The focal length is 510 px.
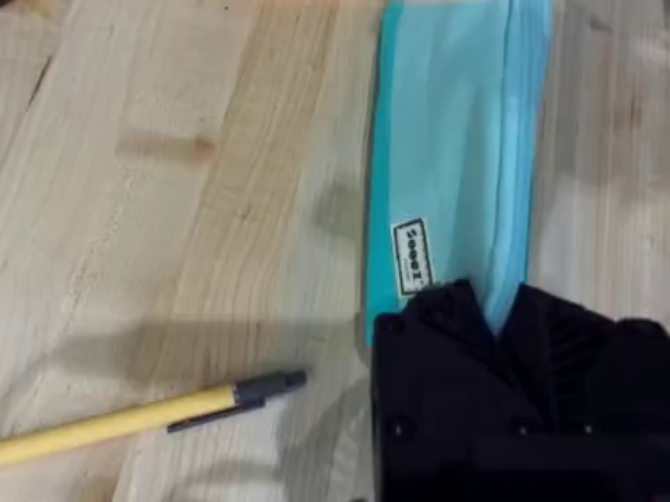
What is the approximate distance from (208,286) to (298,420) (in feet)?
0.254

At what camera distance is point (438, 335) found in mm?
154

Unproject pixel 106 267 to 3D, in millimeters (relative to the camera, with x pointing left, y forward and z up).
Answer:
(107, 246, -8)

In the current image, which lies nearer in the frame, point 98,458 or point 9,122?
point 98,458

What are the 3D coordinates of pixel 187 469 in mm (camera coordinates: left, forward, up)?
(65, 229, -97)

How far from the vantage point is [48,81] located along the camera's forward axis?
0.265m

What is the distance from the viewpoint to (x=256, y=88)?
282 mm

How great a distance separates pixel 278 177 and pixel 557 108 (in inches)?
7.12

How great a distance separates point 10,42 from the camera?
0.267 metres

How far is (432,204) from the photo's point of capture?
0.205 m

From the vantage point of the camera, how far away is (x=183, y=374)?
0.239 m

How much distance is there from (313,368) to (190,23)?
7.83 inches

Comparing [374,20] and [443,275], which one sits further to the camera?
[374,20]

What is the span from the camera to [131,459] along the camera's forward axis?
22.7cm

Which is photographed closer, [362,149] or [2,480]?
[2,480]

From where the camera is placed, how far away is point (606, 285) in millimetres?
284

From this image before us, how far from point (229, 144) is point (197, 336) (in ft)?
0.331

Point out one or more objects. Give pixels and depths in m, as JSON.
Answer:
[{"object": "yellow pen", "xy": [131, 419], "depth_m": 0.224}, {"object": "fabric", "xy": [459, 140], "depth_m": 0.193}]
